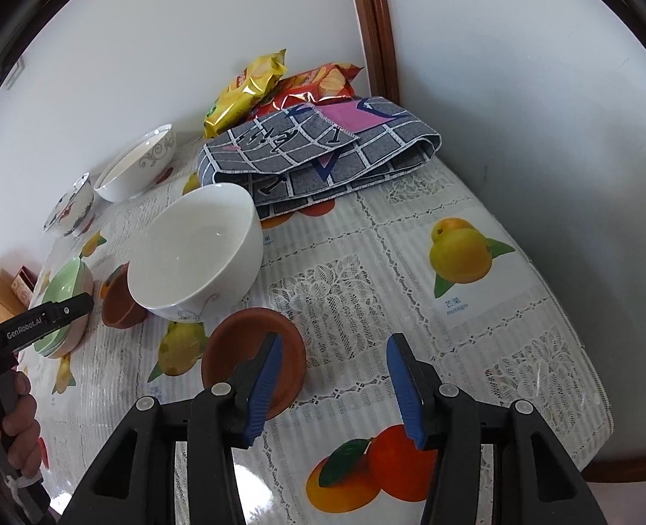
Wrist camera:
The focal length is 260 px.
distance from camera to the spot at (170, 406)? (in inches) 2.7 inches
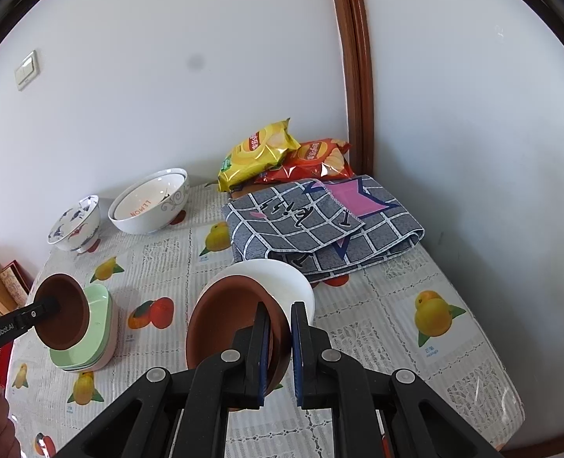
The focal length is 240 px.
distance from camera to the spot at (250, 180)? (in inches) 19.7 inches
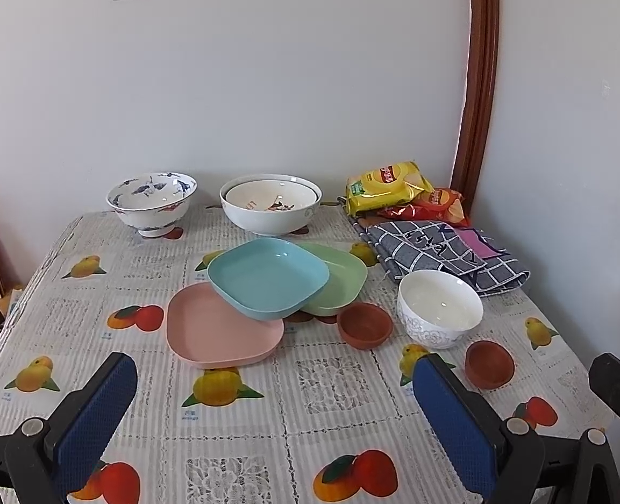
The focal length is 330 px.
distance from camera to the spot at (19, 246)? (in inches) 24.5 inches
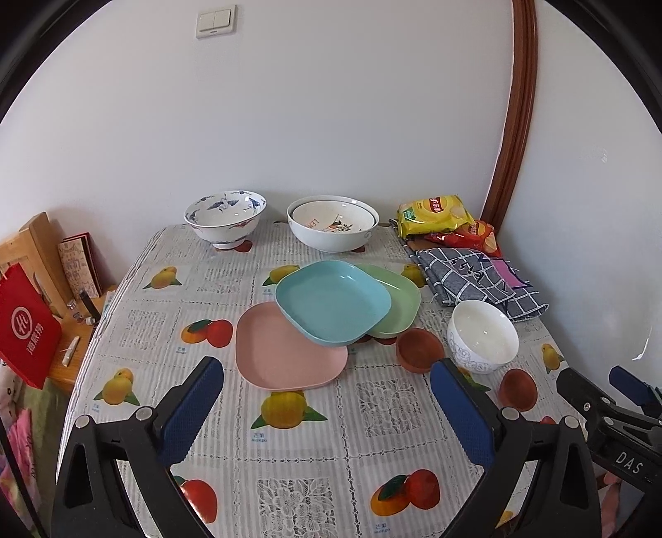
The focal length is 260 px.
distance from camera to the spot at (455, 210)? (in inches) 20.3 inches
